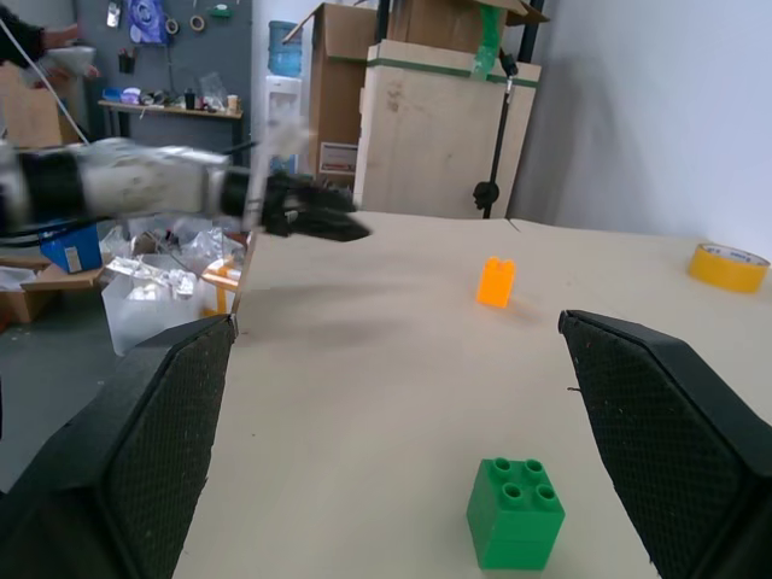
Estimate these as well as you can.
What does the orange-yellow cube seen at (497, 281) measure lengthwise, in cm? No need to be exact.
Approx. 5 centimetres
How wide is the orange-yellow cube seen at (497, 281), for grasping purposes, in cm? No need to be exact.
Approx. 3 centimetres
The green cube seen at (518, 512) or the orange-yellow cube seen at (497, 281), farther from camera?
The orange-yellow cube
